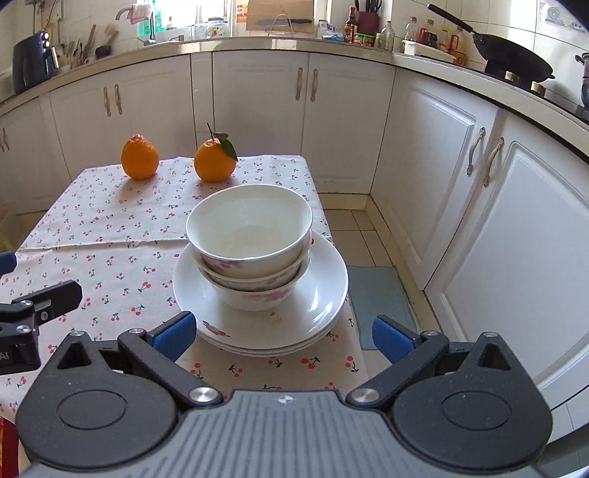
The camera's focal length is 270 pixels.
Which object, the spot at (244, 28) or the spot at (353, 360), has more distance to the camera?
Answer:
The spot at (244, 28).
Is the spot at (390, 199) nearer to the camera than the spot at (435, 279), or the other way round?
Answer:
The spot at (435, 279).
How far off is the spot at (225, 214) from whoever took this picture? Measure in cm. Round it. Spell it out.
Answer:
Twenty-seven centimetres.
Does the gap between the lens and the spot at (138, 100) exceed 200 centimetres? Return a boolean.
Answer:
False
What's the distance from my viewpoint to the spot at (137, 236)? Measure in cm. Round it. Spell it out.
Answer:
Thirty-seven centimetres.
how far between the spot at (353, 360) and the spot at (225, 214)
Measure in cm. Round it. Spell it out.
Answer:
Nineteen centimetres.
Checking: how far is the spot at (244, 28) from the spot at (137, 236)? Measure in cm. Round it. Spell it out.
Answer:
One hundred thirty-three centimetres.
